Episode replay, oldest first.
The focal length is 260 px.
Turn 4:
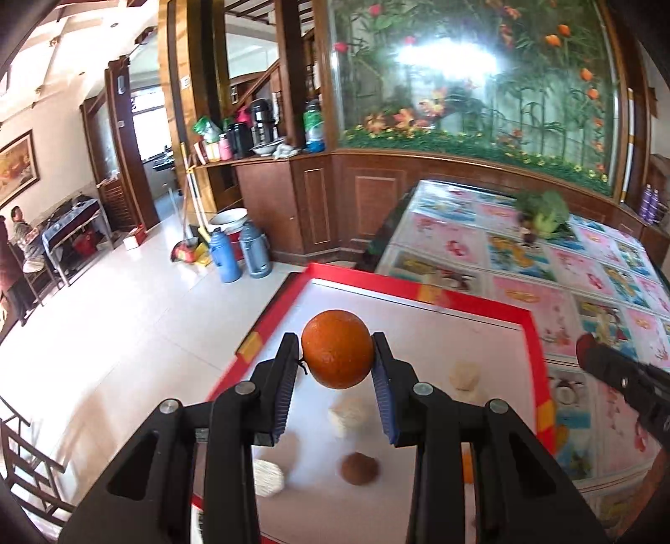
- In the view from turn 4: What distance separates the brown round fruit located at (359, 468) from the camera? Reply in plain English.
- As far as I can tell, the brown round fruit located at (359, 468) is 125 millimeters from the camera.
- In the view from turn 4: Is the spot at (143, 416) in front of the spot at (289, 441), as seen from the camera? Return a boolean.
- false
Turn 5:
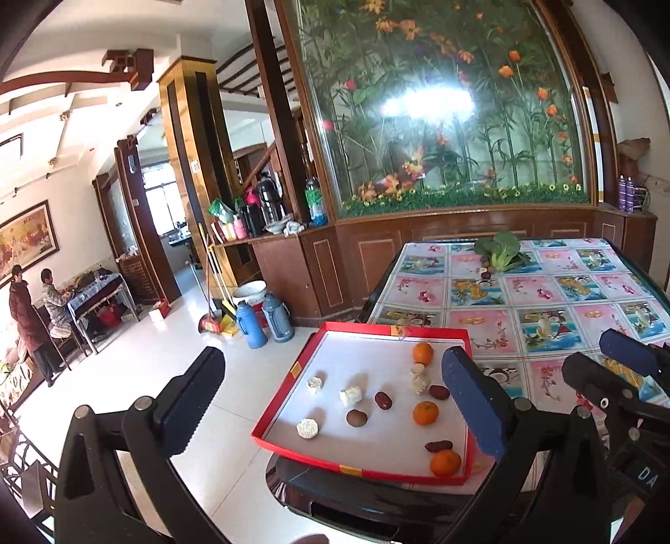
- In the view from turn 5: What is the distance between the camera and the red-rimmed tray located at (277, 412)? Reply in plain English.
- The image puts the red-rimmed tray located at (277, 412) at a depth of 322 millimeters.
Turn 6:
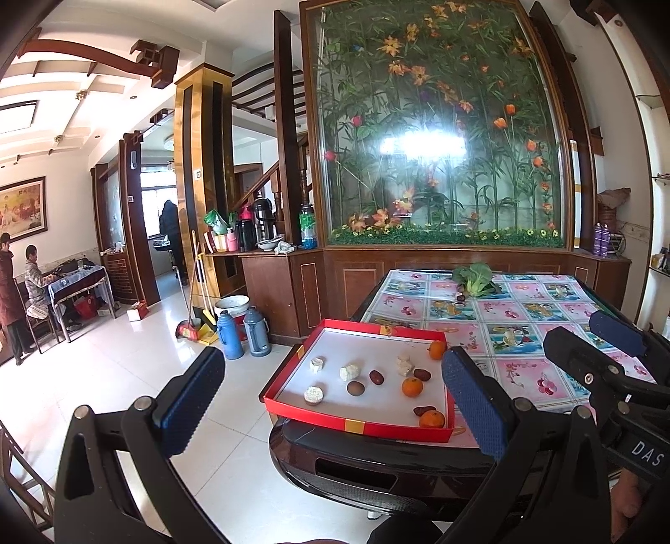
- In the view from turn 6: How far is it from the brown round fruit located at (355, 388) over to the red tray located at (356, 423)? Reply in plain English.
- A string stretched from the brown round fruit located at (355, 388) to the red tray located at (356, 423) would measure 74 millimeters.
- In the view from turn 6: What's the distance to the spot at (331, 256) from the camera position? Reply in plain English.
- As far as I can tell, the spot at (331, 256) is 1776 millimeters from the camera.
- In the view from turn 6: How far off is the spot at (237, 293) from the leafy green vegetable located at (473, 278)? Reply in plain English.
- The actual distance between the leafy green vegetable located at (473, 278) and the spot at (237, 293) is close to 2057 millimeters.
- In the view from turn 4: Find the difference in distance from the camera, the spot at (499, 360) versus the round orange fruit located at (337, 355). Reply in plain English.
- Along the optical axis, the spot at (499, 360) is offset behind the round orange fruit located at (337, 355) by 103 millimeters.
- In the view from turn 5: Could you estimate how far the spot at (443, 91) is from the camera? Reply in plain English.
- From the lens, the spot at (443, 91) is about 1112 millimeters away.
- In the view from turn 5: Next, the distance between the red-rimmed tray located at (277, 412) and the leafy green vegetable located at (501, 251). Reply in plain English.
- The direct distance between the red-rimmed tray located at (277, 412) and the leafy green vegetable located at (501, 251) works out to 614 millimeters.
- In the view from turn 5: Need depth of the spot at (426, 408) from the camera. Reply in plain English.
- The spot at (426, 408) has a depth from the camera of 264 millimeters.
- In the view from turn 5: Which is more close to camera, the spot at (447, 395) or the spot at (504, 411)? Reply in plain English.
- Out of the spot at (447, 395) and the spot at (504, 411), closest to the camera is the spot at (504, 411).
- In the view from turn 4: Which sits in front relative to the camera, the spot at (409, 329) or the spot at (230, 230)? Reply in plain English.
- Between the spot at (409, 329) and the spot at (230, 230), the lens is nearest to the spot at (409, 329).
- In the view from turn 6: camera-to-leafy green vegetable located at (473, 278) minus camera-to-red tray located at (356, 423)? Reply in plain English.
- Measured from the camera, the leafy green vegetable located at (473, 278) sits behind the red tray located at (356, 423) by 407 millimeters.
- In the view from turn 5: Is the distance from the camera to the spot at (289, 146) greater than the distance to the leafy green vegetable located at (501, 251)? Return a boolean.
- true
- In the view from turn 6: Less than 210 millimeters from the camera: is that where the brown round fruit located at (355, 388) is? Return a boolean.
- false
